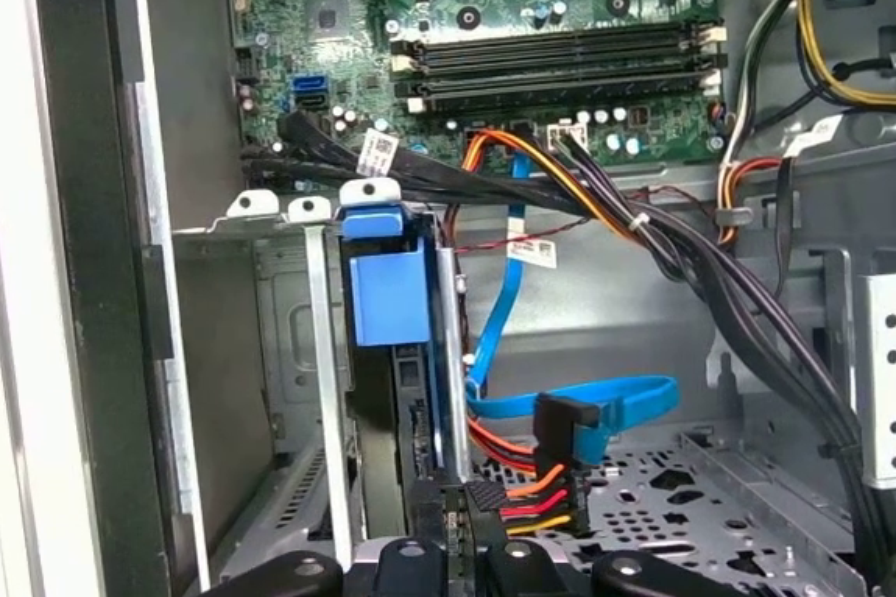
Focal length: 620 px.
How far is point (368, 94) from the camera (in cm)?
31.5
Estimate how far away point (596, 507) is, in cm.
26.8
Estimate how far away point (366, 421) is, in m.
0.19
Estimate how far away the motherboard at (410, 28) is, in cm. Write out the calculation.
Physical size ≈ 23.9 cm
Opposite edges: (234, 28), (720, 28)
Apparent size = 720 - 234 = 486 px
Depth = focal length × physical size / apparent size = 620 × 23.9 / 486 = 30.5 cm
